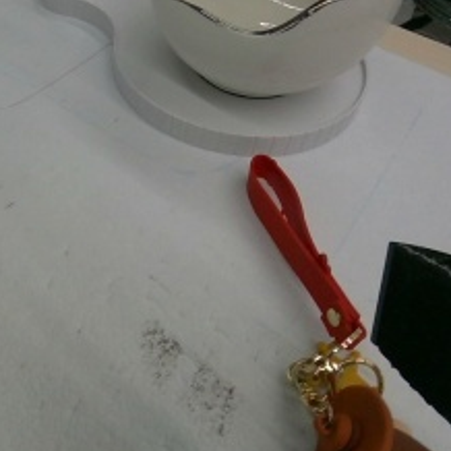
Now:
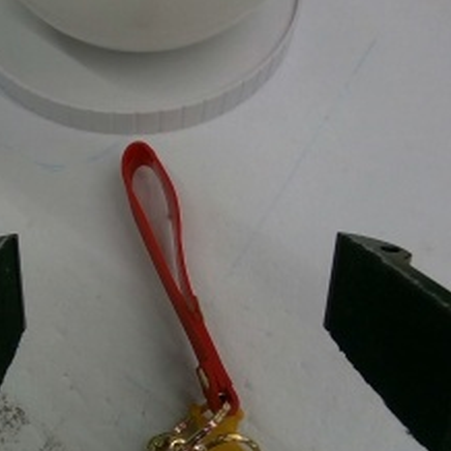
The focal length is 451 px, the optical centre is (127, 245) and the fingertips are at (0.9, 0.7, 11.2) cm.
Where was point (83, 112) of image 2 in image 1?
[214, 133]
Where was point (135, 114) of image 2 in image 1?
[255, 138]
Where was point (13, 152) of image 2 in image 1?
[154, 160]
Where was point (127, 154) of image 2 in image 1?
[253, 162]
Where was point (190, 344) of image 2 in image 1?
[312, 300]
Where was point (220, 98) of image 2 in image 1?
[316, 133]
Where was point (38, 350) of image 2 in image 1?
[186, 299]
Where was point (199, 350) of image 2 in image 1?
[329, 294]
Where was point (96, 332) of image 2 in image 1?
[232, 289]
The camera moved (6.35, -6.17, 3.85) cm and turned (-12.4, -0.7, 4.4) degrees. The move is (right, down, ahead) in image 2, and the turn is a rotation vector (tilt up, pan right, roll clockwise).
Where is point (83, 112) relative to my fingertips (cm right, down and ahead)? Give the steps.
In image 1: (214, 133)
Lens distortion: small
Without the rotation = (214, 133) rotated by (12.4, 0.7, -4.4) degrees = (214, 14)
Parallax in x = 214 - 83 = 131 px
Pixels from centre = 214 - 127 = 87 px
Depth = (focal length * move right - pixels from centre * move ahead) / parallax = (451 * 6.35 - 87 * 3.85) / 131 = (2863.85 - 334.95) / 131 = 2528.9 / 131 = 19.3 cm
Right of the camera = (x - centre x) * depth / focal length = (83 - 127) * 19.3 / 451 = -1.9 cm
Down from the camera = (y - centre y) * depth / focal length = (112 - 245) * 19.3 / 451 = -5.7 cm
From the fingertips = (right, down, depth) - fingertips = (-1.9, -5.7, 19.3) - (0.9, 0.7, 11.2) = (-2.8, -6.4, 8.1) cm
Would closing now pinch that exact spot? no
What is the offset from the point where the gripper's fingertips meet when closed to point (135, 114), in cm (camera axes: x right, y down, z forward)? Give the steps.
In image 1: (255, 138)
Lens distortion: small
Without the rotation = (255, 138) rotated by (12.4, 0.7, -4.4) degrees = (259, 16)
Parallax in x = 259 - 135 = 124 px
Pixels from centre = 259 - 127 = 132 px
Depth = (focal length * move right - pixels from centre * move ahead) / parallax = (451 * 6.35 - 132 * 3.85) / 124 = (2863.85 - 508.2) / 124 = 2355.65 / 124 = 19.0 cm
Right of the camera = (x - centre x) * depth / focal length = (135 - 127) * 19.0 / 451 = 0.3 cm
Down from the camera = (y - centre y) * depth / focal length = (114 - 245) * 19.0 / 451 = -5.5 cm
From the fingertips = (right, down, depth) - fingertips = (0.3, -5.5, 19.0) - (0.9, 0.7, 11.2) = (-0.6, -6.2, 7.8) cm
Would closing now pinch that exact spot? no
